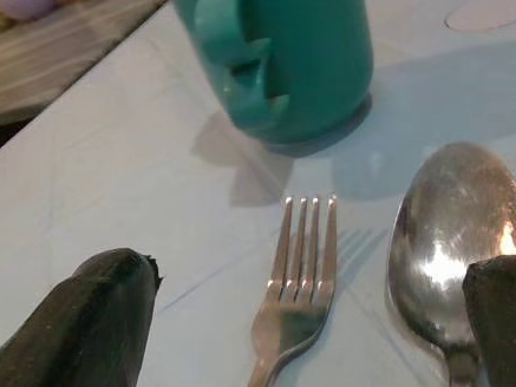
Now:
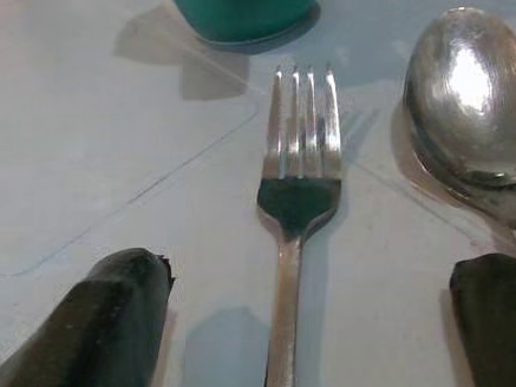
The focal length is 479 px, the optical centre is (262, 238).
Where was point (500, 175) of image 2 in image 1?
[461, 327]
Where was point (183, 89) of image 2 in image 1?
[232, 194]
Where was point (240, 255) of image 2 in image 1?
[228, 374]
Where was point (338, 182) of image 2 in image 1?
[323, 311]
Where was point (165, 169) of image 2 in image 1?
[198, 277]
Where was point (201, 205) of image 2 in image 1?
[213, 319]
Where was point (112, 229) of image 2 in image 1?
hidden
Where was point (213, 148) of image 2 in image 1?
[238, 259]
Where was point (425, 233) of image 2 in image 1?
[385, 375]
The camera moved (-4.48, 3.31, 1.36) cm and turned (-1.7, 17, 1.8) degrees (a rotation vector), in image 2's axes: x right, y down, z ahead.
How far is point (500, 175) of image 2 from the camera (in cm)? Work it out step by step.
Same point in image 1: (461, 327)
Lens distortion: small
With the camera's turn undone = (461, 327) rotated by (1.7, -17, -1.8) degrees = (310, 303)
Parallax in x = 310 - 500 = -190 px
Pixels from centre = 310 - 262 = 48 px
Depth = (focal length * move right - pixels from centre * move ahead) / parallax = (479 * (-4.48) - 48 * 1.36) / (-190) = (-2145.92 - 65.28) / (-190) = -2211.2 / (-190) = 11.6 cm
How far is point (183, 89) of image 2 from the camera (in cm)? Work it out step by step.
Same point in image 1: (232, 194)
Lens distortion: small
With the camera's turn undone = (232, 194) rotated by (1.7, -17, -1.8) degrees = (80, 179)
Parallax in x = 80 - 183 = -103 px
Pixels from centre = 80 - 262 = -182 px
Depth = (focal length * move right - pixels from centre * move ahead) / parallax = (479 * (-4.48) - (-182) * 1.36) / (-103) = (-2145.92 - (-247.52)) / (-103) = -1898.4 / (-103) = 18.4 cm
